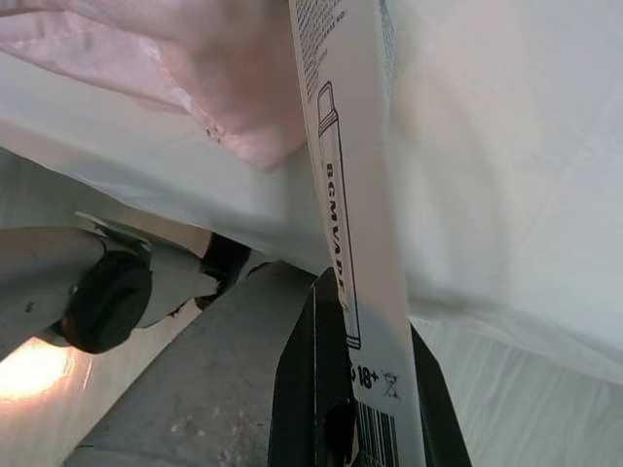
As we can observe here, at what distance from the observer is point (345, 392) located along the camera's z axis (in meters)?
0.066

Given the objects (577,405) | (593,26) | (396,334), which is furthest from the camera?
(577,405)

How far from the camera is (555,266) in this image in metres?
0.136

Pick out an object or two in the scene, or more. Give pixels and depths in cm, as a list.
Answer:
- slim white printed packet (341,175): 6.4 cm

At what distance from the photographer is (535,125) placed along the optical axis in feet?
0.441

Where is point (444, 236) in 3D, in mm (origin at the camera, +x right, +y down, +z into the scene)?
(47, 3, 142)

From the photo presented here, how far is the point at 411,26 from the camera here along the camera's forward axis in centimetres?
13.4

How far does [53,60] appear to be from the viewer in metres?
0.159

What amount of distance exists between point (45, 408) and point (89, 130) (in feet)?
3.007

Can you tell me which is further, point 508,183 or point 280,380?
point 508,183

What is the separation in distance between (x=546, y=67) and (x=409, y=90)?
0.151 feet

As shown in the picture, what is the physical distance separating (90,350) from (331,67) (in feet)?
1.110

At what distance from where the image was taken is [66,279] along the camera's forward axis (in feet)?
0.992

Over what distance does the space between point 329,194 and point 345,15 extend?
29 millimetres

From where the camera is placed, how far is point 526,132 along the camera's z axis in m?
0.135

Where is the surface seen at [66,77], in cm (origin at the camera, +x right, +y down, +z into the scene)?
(-10.5, -6.4, 16.6)

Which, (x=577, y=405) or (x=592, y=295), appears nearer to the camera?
(x=592, y=295)

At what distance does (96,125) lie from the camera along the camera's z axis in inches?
6.92
